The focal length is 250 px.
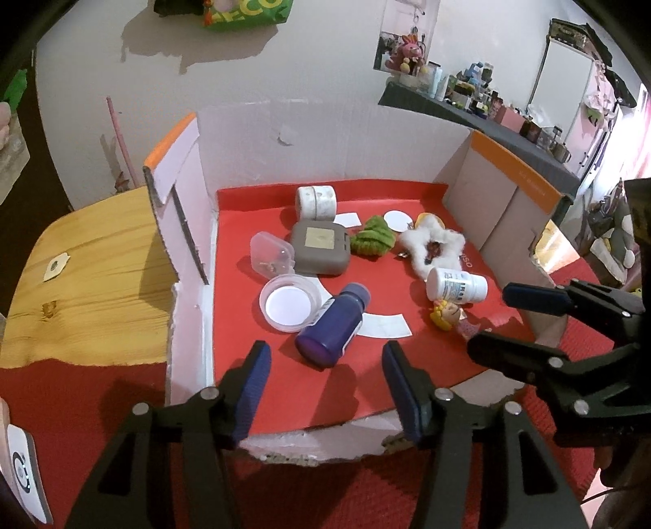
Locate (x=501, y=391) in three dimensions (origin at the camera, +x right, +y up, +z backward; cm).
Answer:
(10.2, -6.3, -10.8)

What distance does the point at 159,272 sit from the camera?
0.187 m

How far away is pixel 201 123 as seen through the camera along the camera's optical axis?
0.489 ft

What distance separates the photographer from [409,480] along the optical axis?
0.109 metres

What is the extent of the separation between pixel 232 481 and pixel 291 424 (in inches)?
2.07

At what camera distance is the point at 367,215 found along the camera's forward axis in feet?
0.800

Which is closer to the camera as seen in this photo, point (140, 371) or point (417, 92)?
point (140, 371)

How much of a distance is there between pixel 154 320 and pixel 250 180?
5.75 inches

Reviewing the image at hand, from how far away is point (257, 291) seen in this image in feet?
0.582

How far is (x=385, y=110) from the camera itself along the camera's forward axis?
18.2cm

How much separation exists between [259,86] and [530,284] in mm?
1196

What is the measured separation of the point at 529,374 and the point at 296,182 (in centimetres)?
22.9

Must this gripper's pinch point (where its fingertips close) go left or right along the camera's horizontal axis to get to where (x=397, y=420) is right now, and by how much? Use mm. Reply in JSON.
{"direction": "right", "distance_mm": 40}

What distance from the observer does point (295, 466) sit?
112 millimetres

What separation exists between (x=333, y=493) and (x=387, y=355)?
3.53 inches

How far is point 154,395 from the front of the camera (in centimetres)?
12.3

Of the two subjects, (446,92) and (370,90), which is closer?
(446,92)

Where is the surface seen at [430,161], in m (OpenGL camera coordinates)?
(0.113, 0.131, -0.230)

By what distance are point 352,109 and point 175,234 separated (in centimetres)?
17.4

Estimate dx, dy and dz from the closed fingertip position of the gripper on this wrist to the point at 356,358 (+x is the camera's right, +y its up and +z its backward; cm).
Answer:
(2.0, -1.3, -2.1)

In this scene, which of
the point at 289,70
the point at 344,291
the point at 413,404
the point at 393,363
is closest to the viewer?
the point at 413,404

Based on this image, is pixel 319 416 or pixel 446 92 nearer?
pixel 319 416

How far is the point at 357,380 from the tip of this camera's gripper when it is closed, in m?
0.034

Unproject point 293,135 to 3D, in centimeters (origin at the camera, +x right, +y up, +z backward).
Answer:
(-2.8, 12.5, -18.5)

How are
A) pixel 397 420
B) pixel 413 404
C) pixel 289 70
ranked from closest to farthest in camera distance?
pixel 413 404 < pixel 397 420 < pixel 289 70

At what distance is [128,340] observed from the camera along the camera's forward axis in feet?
0.473

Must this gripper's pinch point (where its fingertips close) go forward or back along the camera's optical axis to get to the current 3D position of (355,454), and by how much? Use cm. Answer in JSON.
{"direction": "back", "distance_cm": 4.2}
